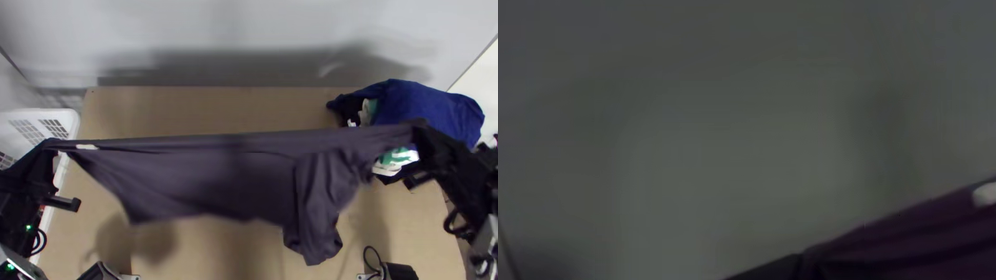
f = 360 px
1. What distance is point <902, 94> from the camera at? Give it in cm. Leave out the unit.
71.3
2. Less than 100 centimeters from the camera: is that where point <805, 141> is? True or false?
true
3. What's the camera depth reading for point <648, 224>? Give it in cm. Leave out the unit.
72.2
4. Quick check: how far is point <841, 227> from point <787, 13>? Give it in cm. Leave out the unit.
45.6
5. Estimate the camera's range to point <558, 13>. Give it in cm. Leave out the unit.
74.3
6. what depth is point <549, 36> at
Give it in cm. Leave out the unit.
74.3
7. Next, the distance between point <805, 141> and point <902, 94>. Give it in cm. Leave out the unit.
23.3
